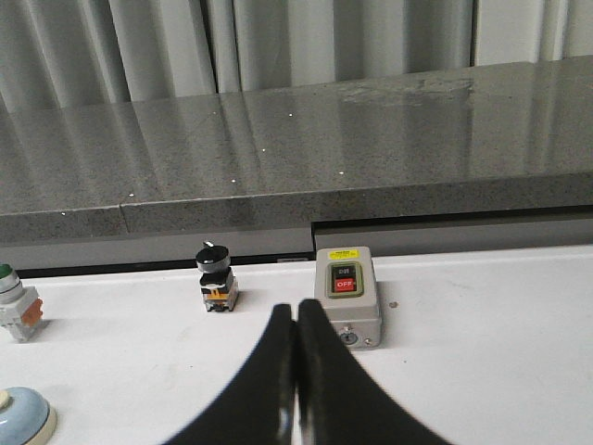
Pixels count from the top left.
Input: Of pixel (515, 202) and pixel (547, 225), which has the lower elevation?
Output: pixel (547, 225)
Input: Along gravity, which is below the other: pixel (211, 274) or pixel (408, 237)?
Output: pixel (408, 237)
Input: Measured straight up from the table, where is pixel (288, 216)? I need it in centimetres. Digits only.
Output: 6.4
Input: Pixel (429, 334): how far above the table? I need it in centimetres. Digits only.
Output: 0.0
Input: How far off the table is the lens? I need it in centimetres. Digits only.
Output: 30.1
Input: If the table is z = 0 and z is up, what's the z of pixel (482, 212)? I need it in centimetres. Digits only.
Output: 4.7
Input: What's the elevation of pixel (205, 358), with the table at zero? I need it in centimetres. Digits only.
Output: 0.0
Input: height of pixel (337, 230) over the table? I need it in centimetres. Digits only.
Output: 3.1
